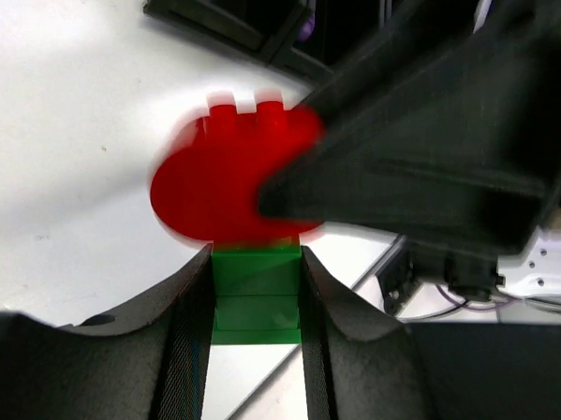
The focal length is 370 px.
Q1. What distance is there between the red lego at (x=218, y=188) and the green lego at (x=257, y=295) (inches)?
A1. It comes to 1.9 inches.

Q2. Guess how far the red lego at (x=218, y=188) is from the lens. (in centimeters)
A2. The camera is 11.0 centimeters from the red lego at (x=218, y=188).

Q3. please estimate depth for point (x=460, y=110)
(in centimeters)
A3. Its depth is about 9.3 centimeters.

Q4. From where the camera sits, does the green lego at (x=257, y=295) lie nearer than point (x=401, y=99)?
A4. Nope

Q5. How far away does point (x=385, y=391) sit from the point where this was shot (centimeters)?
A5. Somewhere near 4.7 centimeters.

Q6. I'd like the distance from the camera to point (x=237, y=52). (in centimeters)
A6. It's roughly 33.2 centimeters from the lens.

